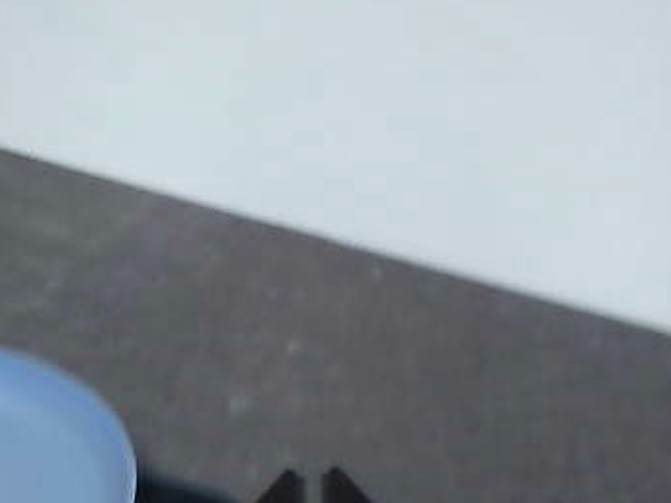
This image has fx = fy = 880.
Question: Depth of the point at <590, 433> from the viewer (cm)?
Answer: 56.7

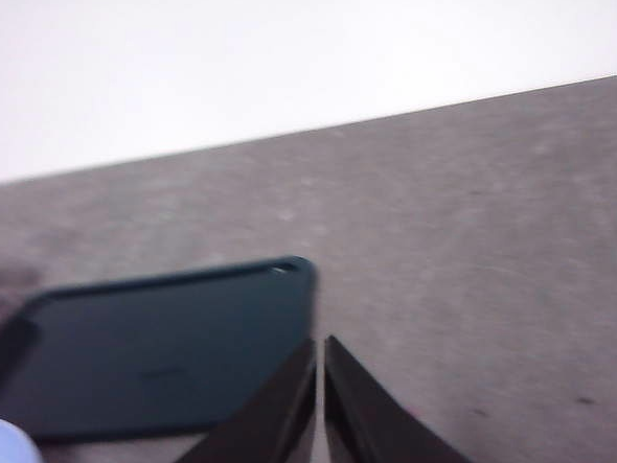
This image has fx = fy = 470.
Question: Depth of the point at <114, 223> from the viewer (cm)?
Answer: 56.6

